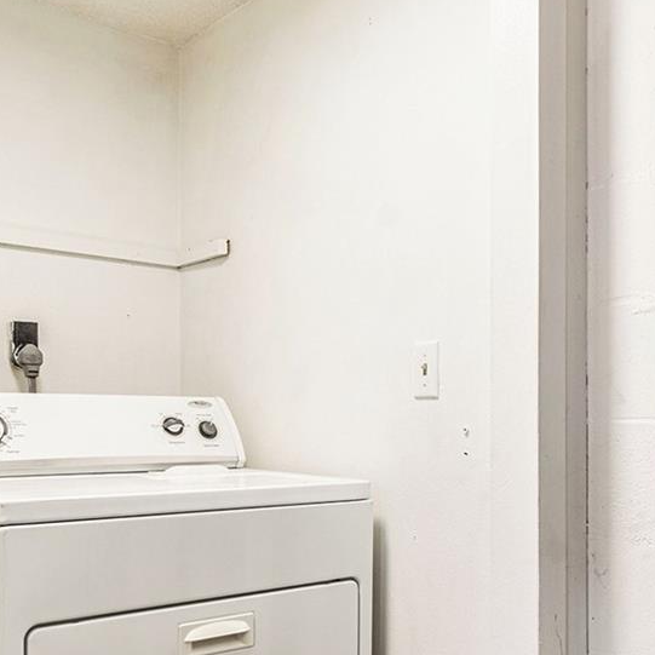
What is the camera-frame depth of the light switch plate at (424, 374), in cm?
174.0
